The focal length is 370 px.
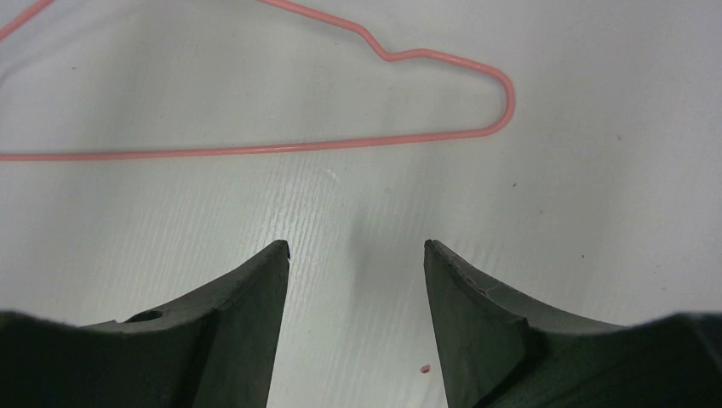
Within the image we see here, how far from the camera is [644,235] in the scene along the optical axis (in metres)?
0.20

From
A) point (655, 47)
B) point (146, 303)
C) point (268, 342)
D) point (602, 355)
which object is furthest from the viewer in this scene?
point (146, 303)

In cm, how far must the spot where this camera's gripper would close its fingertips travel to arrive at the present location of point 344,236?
6.4

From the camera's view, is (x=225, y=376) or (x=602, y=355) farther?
(x=225, y=376)

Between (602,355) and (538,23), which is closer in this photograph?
(602,355)

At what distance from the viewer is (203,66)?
0.730ft

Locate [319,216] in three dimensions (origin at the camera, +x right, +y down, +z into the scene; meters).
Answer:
(-0.023, 0.006, 0.214)

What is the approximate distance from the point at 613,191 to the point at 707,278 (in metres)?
0.07

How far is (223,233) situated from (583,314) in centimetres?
20.9

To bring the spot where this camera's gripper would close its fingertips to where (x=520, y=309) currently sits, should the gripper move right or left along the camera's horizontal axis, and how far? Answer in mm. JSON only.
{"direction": "right", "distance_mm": 36}

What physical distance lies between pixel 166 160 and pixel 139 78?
0.05 metres

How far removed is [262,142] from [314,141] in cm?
3.2

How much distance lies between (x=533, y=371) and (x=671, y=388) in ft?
0.07

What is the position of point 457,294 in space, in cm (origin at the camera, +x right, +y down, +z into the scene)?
(2.7, 2.4, 10.0)

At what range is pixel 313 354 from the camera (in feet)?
0.70

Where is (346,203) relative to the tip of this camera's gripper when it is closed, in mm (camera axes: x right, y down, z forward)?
(-6, -18, 63)

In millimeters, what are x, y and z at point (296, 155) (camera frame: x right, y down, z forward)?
(-37, -29, 216)

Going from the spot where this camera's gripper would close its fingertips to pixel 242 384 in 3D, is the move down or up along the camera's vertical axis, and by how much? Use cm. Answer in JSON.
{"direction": "down", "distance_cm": 2.8}

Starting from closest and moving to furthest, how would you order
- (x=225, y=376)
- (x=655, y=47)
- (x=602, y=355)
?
(x=602, y=355), (x=225, y=376), (x=655, y=47)

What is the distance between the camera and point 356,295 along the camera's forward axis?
212mm

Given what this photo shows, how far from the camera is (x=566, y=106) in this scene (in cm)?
20.0

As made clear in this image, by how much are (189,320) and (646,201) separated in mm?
226

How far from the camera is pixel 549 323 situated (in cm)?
6.8

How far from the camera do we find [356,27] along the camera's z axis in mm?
213

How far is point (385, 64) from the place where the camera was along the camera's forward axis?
21.1cm

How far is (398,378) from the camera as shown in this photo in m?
0.21

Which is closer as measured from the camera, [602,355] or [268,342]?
[602,355]
